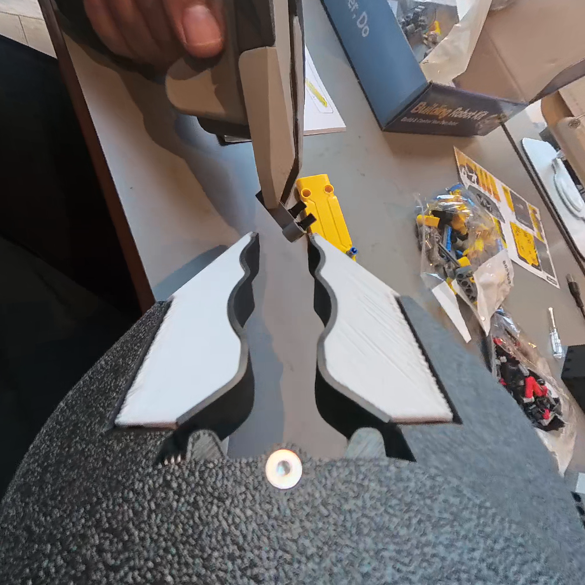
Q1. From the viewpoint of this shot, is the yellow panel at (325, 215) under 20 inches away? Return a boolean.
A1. True

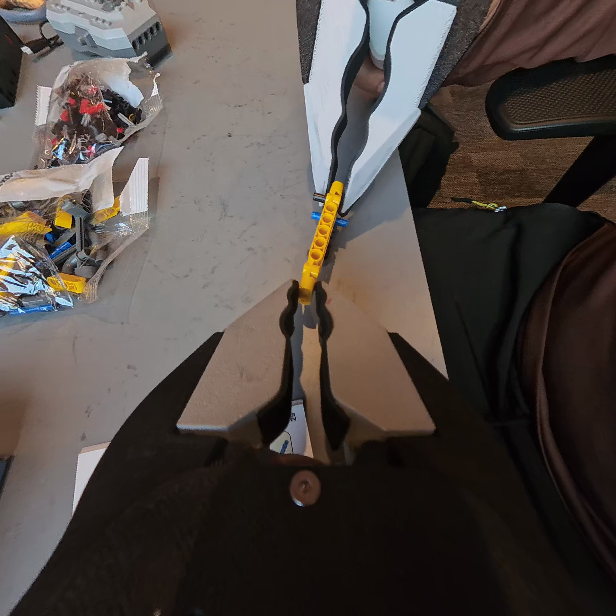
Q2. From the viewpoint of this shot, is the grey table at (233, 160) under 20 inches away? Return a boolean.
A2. True

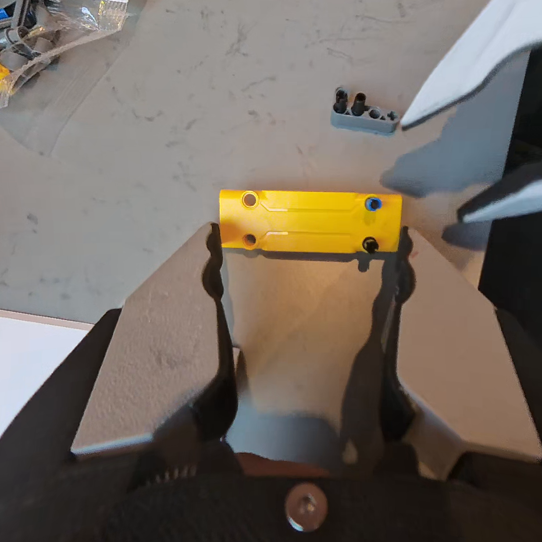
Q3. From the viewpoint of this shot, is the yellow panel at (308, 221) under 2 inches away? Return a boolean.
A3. False

